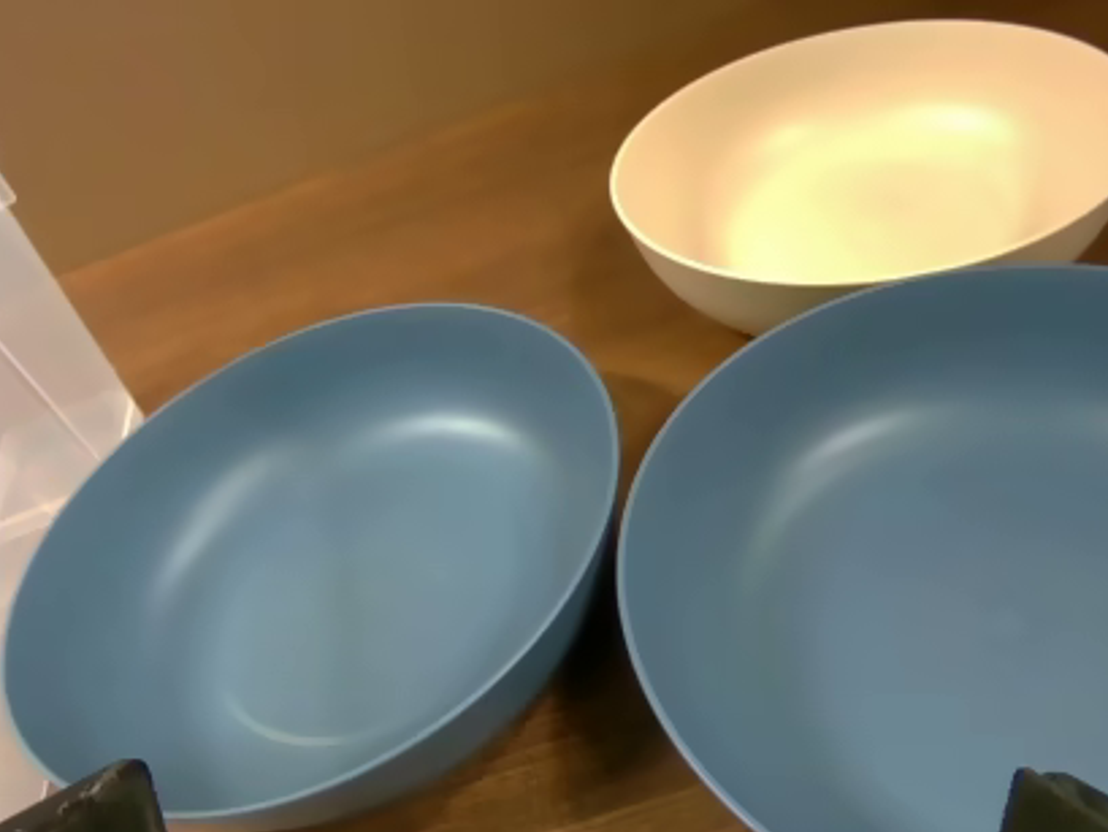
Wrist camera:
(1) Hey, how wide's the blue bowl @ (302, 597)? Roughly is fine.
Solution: 190 millimetres.
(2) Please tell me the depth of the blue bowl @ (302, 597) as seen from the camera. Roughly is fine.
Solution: 311 millimetres.
